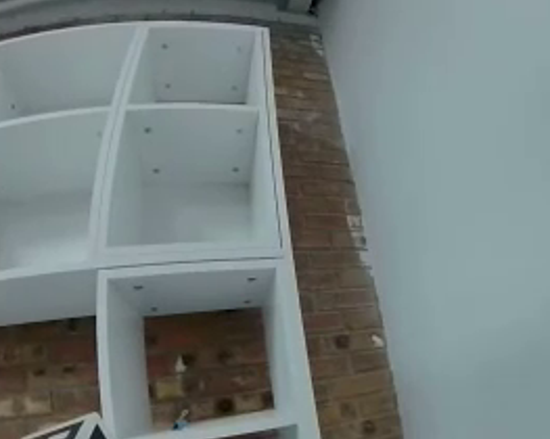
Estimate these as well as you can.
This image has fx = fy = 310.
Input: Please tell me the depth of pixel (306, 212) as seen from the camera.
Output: It's about 917 mm away.
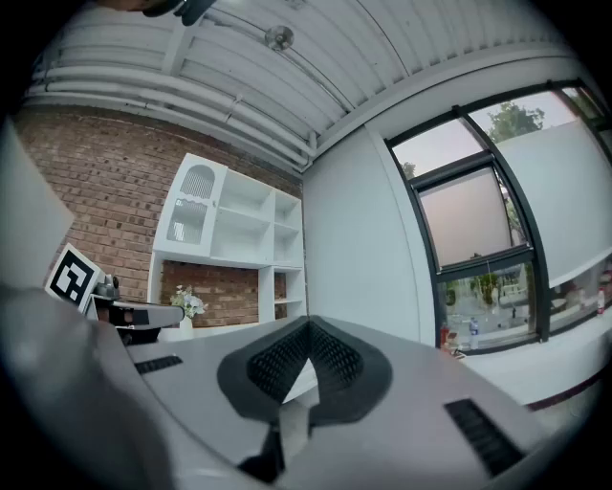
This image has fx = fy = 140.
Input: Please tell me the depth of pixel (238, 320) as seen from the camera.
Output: It's about 966 mm away.
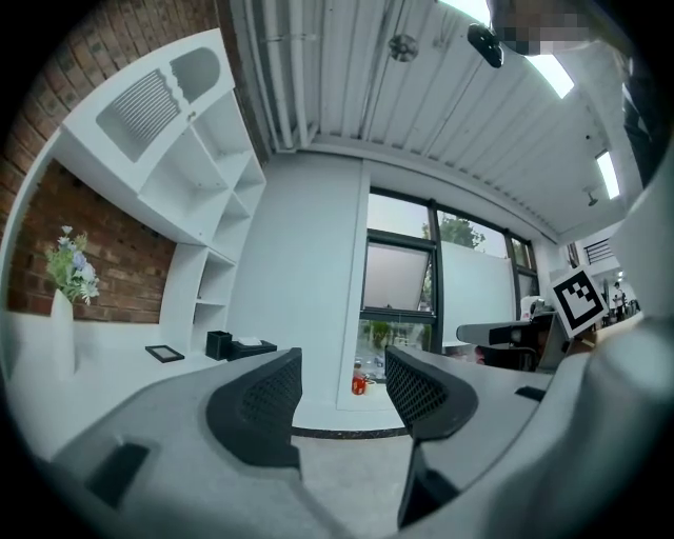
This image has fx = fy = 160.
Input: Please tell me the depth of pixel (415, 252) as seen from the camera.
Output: It's about 1759 mm away.
